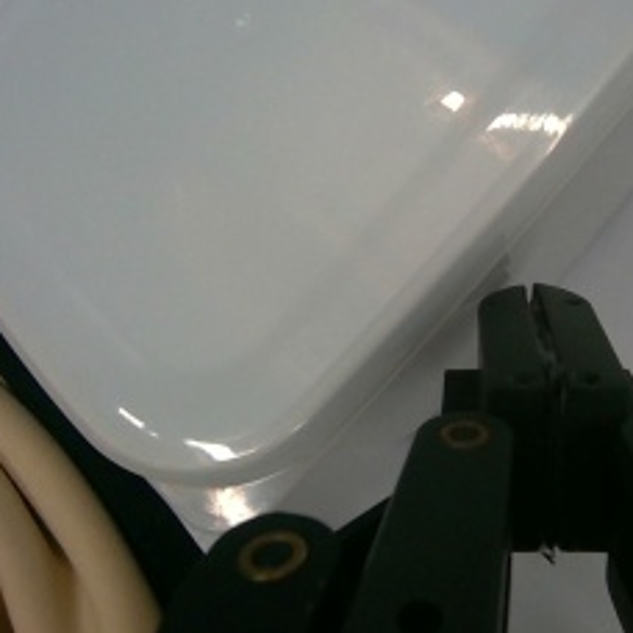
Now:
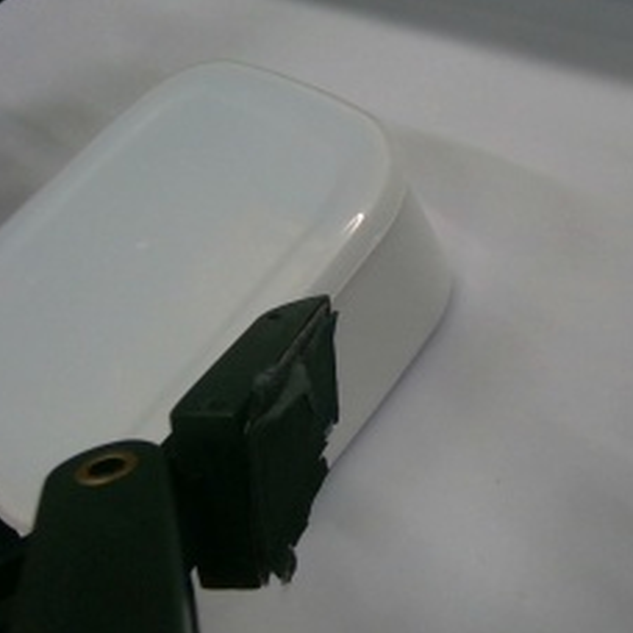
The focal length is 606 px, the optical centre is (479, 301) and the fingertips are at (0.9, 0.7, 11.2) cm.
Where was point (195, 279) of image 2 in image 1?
[328, 107]
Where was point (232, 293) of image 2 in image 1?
[390, 157]
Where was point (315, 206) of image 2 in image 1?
[524, 32]
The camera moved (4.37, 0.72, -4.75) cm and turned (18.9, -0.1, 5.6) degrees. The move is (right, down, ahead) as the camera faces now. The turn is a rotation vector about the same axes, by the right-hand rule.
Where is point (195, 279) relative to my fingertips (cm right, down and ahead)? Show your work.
In image 1: (328, 107)
Lens distortion: small
With the camera's turn undone = (328, 107) rotated by (-18.9, 0.1, -5.6) degrees = (328, 328)
Parallax in x = 328 - 195 = 133 px
Pixels from centre = 328 - 479 = -151 px
Depth = (focal length * move right - pixels from centre * move ahead) / parallax = (606 * 4.37 - (-151) * (-4.75)) / 133 = (2648.22 - 717.25) / 133 = 1930.97 / 133 = 14.5 cm
Right of the camera = (x - centre x) * depth / focal length = (195 - 479) * 14.5 / 606 = -6.8 cm
Down from the camera = (y - centre y) * depth / focal length = (279 - 301) * 14.5 / 606 = -0.5 cm
From the fingertips = (right, down, depth) - fingertips = (-6.8, -0.5, 14.5) - (0.9, 0.7, 11.2) = (-7.7, -1.2, 3.3) cm
Would the fingertips close on that exact spot? no
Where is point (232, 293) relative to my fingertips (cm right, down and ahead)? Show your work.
In image 1: (390, 157)
Lens distortion: small
With the camera's turn undone = (390, 157) rotated by (-18.9, 0.1, -5.6) degrees = (389, 369)
Parallax in x = 389 - 232 = 157 px
Pixels from centre = 389 - 479 = -90 px
Depth = (focal length * move right - pixels from centre * move ahead) / parallax = (606 * 4.37 - (-90) * (-4.75)) / 157 = (2648.22 - 427.5) / 157 = 2220.72 / 157 = 14.1 cm
Right of the camera = (x - centre x) * depth / focal length = (232 - 479) * 14.1 / 606 = -5.7 cm
Down from the camera = (y - centre y) * depth / focal length = (293 - 301) * 14.1 / 606 = -0.2 cm
From the fingertips = (right, down, depth) - fingertips = (-5.7, -0.2, 14.1) - (0.9, 0.7, 11.2) = (-6.6, -0.9, 2.9) cm
Would the fingertips close on that exact spot? no
